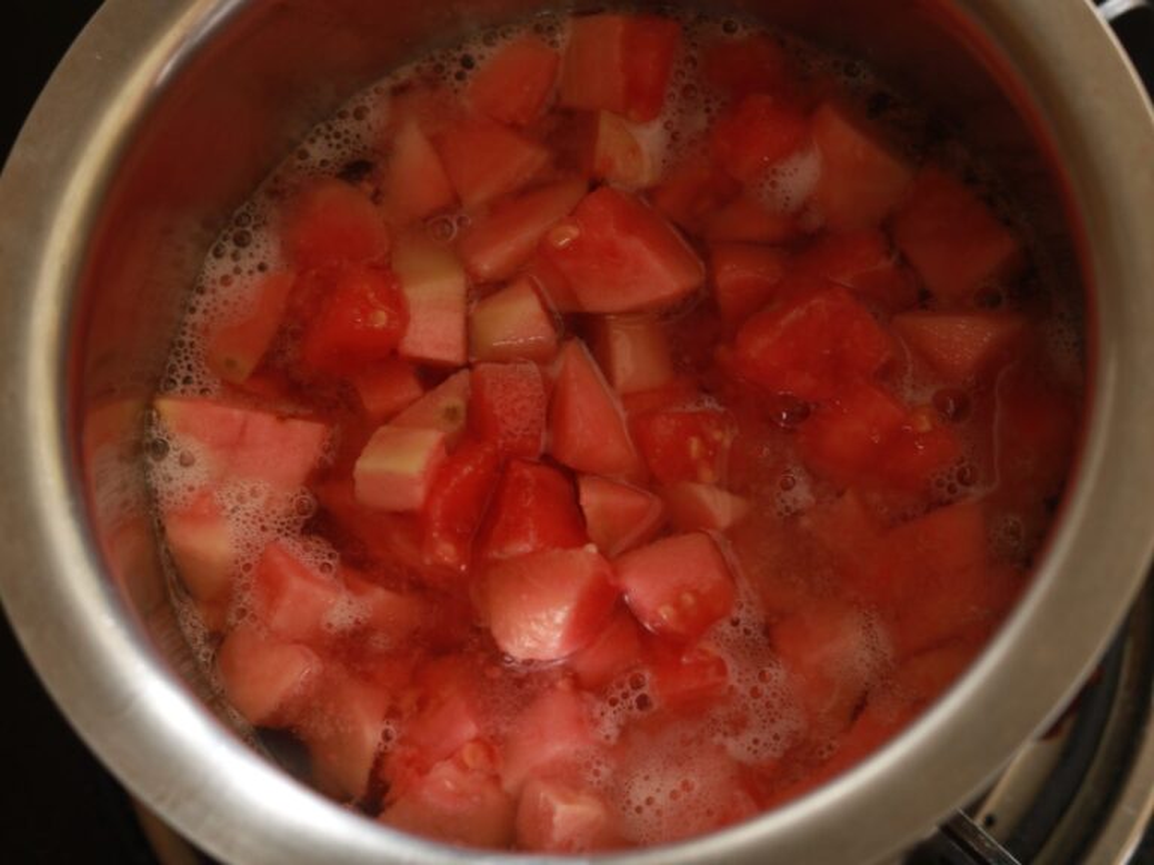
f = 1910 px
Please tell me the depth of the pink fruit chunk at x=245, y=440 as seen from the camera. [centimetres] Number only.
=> 33.7
